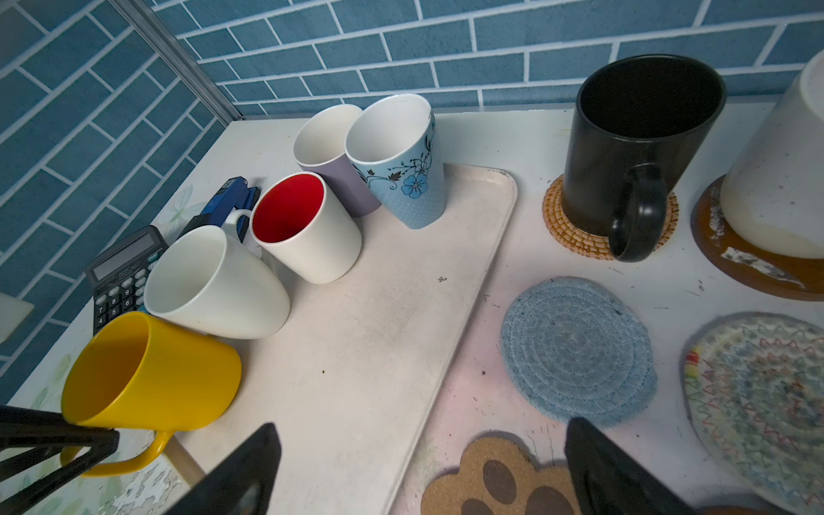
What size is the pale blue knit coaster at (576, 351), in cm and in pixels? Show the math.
Physical size ≈ 10.3 cm
Edges: (530, 403), (627, 306)
Apparent size = √((627 − 530)² + (403 − 306)²) = 137 px
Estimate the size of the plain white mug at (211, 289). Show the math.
Physical size ≈ 10.2 cm
Edges: (185, 234), (234, 338)
Apparent size = √((234 − 185)² + (338 − 234)²) = 115 px
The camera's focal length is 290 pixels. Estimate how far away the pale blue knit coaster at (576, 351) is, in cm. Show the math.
Distance from the camera = focal length × physical size / apparent size = 290 × 10.3 / 137 = 21.8 cm
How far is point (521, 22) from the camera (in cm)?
32.4
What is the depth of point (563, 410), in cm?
20.6
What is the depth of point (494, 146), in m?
0.353
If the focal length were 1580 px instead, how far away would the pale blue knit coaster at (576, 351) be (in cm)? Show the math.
Distance from the camera = focal length × physical size / apparent size = 1580 × 10.3 / 137 = 118.8 cm
